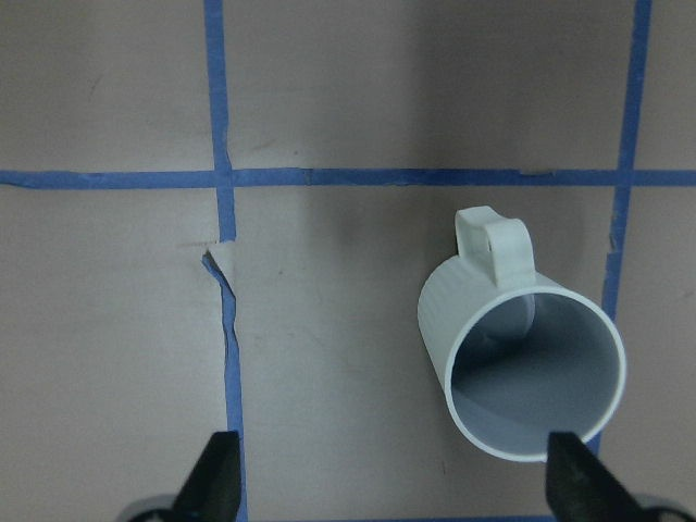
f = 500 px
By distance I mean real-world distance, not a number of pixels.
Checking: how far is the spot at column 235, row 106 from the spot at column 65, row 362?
192 mm
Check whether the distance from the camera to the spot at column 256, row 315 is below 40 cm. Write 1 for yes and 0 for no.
1
